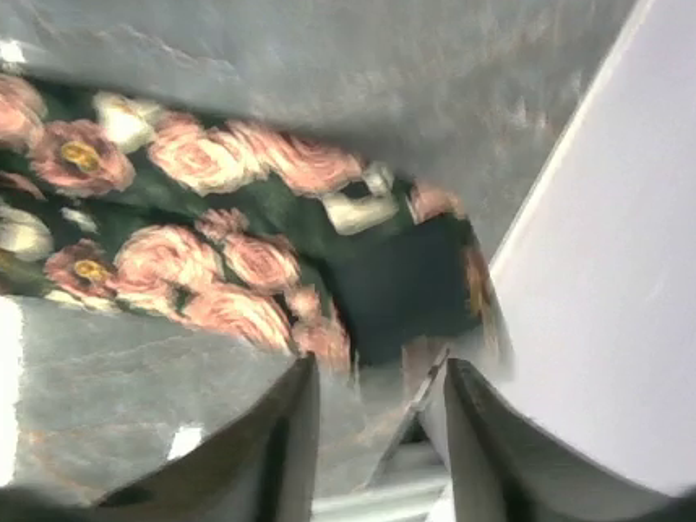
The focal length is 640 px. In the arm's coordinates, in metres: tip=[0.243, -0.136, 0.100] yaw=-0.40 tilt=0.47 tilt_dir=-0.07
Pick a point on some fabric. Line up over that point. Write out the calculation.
Fabric: pixel (103, 201)
Where the gripper would land: (270, 196)
Gap right in the image ≈ -0.049 m
Gap up in the image ≈ 0.011 m
Image right, in the arm's axes = (cos(yaw), sin(yaw)) = (cos(-0.40), sin(-0.40)) = (0.921, -0.389)
Image up, in the arm's axes = (-sin(yaw), cos(yaw)) = (0.389, 0.921)
Move = gap right · image right + gap up · image up = -0.049 · (0.921, -0.389) + 0.011 · (0.389, 0.921) = (-0.041, 0.029) m
Target = tip + move = (0.243, -0.136) + (-0.041, 0.029) = (0.202, -0.107) m
Length of the move = √((-0.041)² + 0.029²) = 0.050 m
Lined up before the move (within 0.02 m)? 0.050 ≥ 0.02, so no
